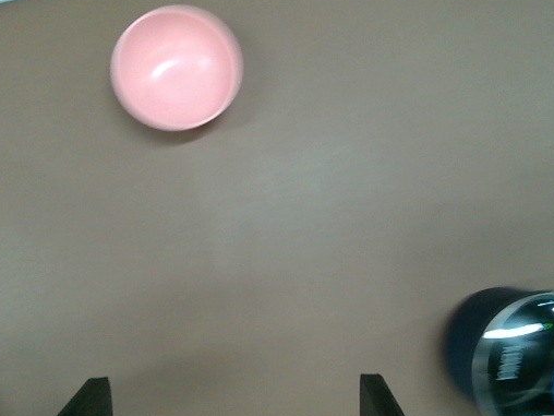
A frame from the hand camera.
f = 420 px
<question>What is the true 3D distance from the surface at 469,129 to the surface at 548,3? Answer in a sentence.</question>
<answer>Measured point to point, the surface at 469,129 and the surface at 548,3 are 0.198 meters apart.</answer>
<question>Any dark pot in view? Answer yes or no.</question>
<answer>yes</answer>
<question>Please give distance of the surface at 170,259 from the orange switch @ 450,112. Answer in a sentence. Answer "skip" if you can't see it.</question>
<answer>skip</answer>
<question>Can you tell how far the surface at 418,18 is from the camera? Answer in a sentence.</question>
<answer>Seen from the camera, the surface at 418,18 lies at a depth of 0.553 meters.</answer>
